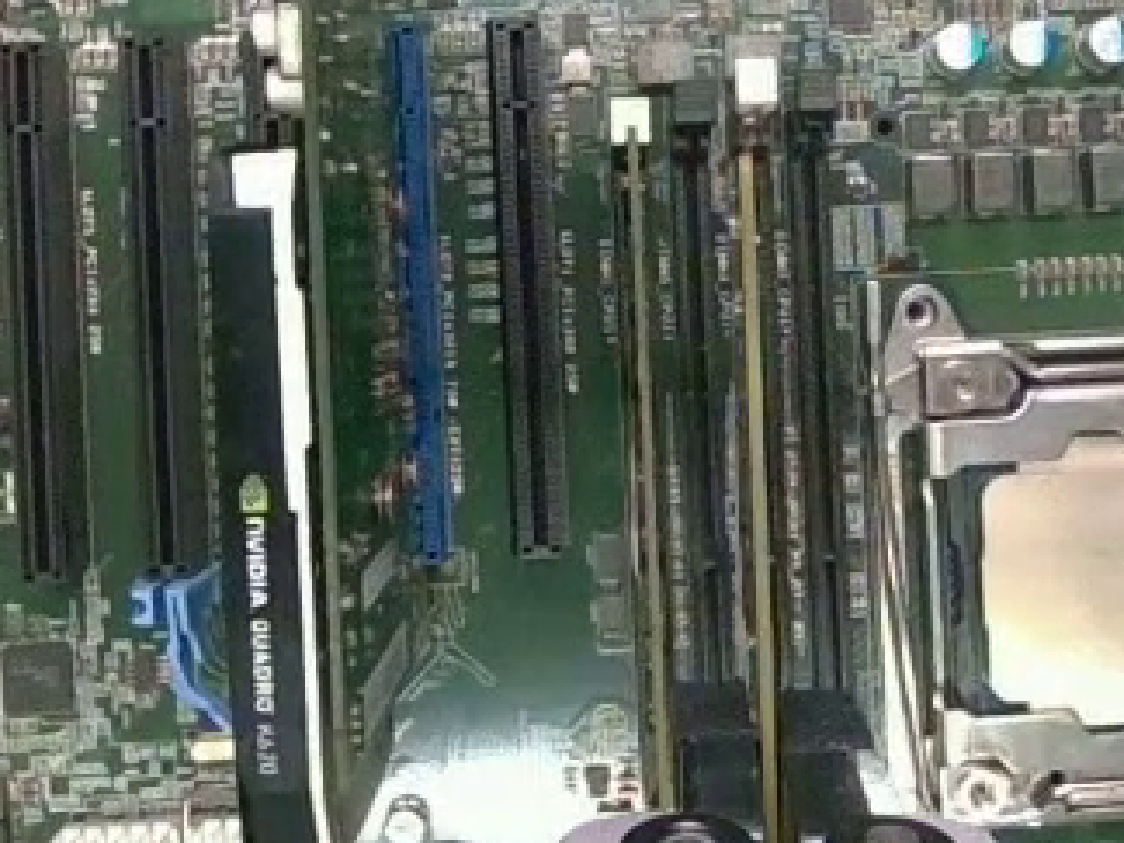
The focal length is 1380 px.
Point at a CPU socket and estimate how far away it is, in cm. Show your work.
Position in the image: (1122, 653)
Edges: (1098, 333), (1119, 815)
Span in pixels = √((1119 - 1098)² + (815 - 333)²) = 482 px
Physical span ≈ 8.3 cm
Distance from the camera = focal length × physical span / span in pixels = 1380 × 8.3 / 482 = 23.8 cm
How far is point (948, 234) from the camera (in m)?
0.240
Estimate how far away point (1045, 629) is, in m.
0.233
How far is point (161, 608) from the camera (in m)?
0.222
